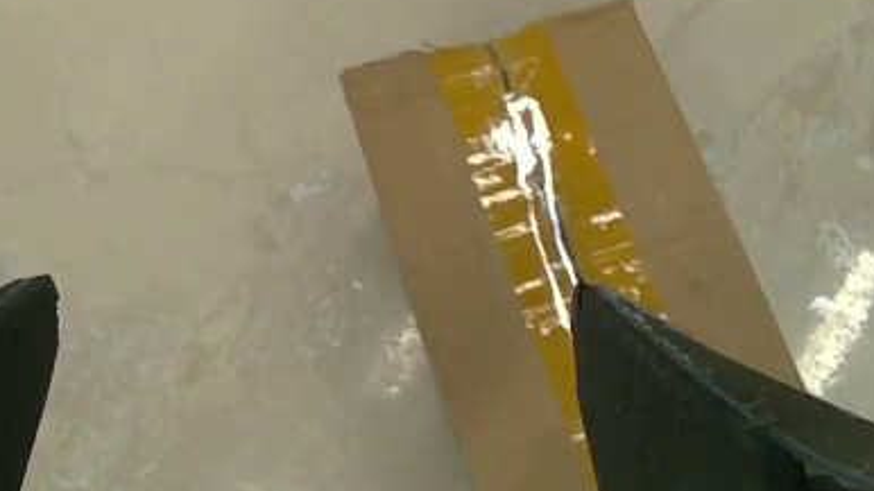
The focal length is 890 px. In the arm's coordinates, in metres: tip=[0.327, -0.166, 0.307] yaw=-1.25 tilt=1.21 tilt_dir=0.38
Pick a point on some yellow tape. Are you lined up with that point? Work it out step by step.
Yellow tape: pixel (533, 159)
Spot straight below the gripper: (426, 423)
Gap right in the picture ≈ 0.049 m
Gap up in the picture ≈ 0.078 m
Picture right, in the arm's axes = (cos(yaw), sin(yaw)) = (cos(-1.25), sin(-1.25)) = (0.315, -0.949)
Picture up, in the arm's axes = (-sin(yaw), cos(yaw)) = (0.949, 0.315)
Move = gap right × picture right + gap up × picture up = 0.049 × (0.315, -0.949) + 0.078 × (0.949, 0.315) = (0.089, -0.022) m
Target = tip + move = (0.327, -0.166) + (0.089, -0.022) = (0.416, -0.188) m
Length of the move = √(0.089² + (-0.022)²) = 0.092 m
Lined up (within 0.02 m)? 0.092 ≥ 0.02, so no
